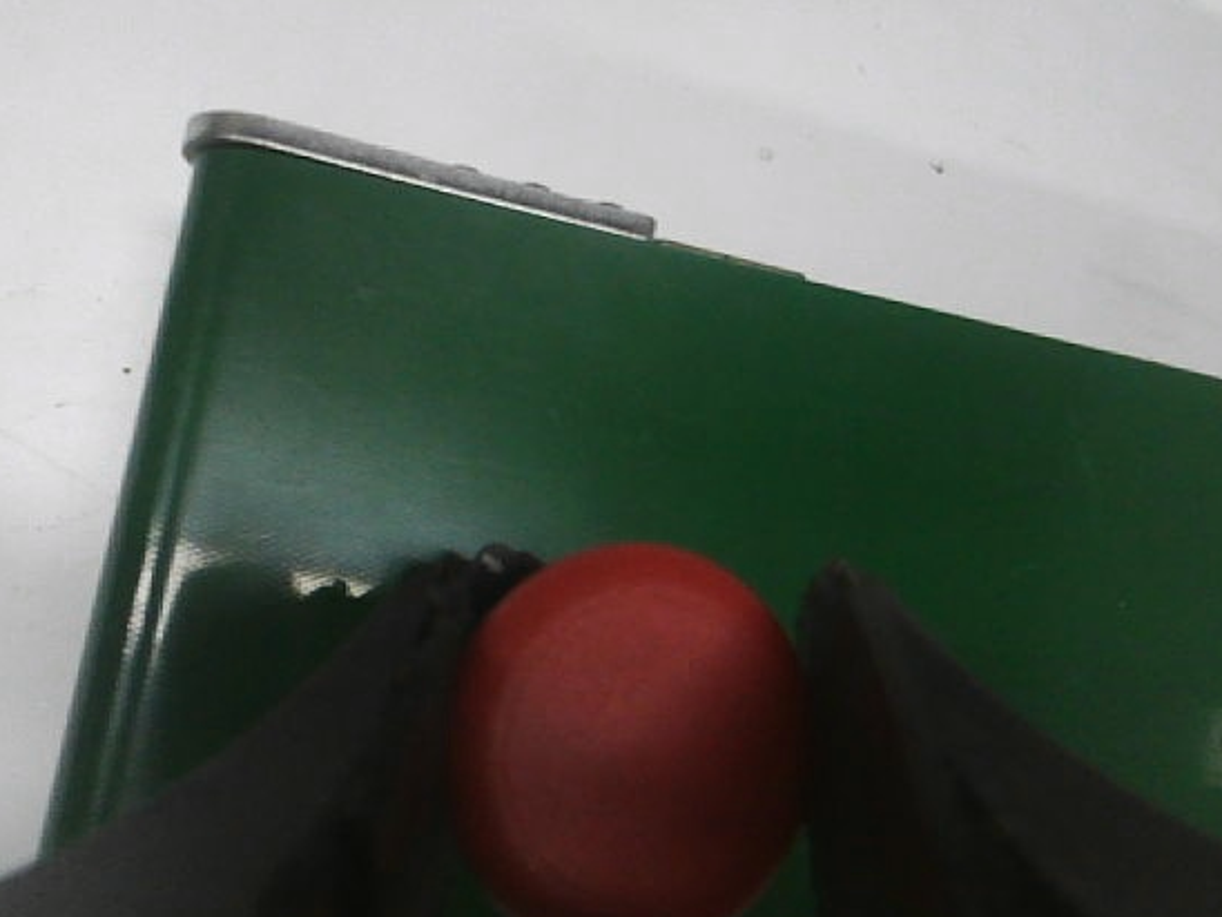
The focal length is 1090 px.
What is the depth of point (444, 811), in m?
0.11
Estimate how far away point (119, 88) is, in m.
0.24
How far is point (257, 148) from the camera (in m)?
0.18
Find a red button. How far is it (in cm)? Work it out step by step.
Pixel: (627, 724)
Edge pixels: (451, 751), (801, 751)
Size in the image = 801 - 451 = 350 px
Physical size ≈ 3.6 cm
Distance = focal length * physical size / size in the image = 1090 * 3.6 / 350 = 11.2 cm
